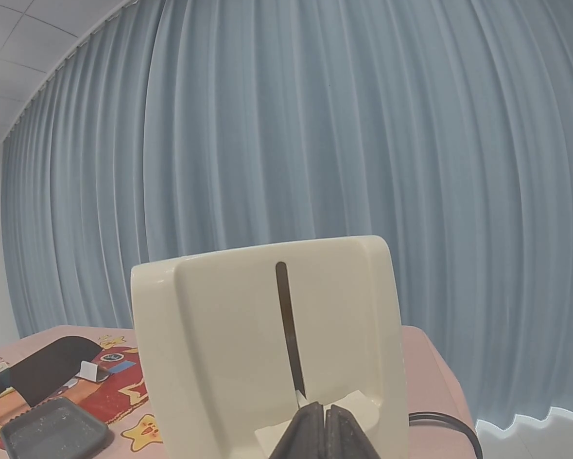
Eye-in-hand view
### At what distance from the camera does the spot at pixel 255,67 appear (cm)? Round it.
104 centimetres.

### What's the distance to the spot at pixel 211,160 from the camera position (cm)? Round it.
109 centimetres.

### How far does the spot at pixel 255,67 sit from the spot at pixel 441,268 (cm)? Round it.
111 centimetres.

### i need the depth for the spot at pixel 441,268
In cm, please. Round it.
80 centimetres.

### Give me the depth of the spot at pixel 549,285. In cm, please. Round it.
62 centimetres.

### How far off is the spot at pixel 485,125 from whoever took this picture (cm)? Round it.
75 centimetres.

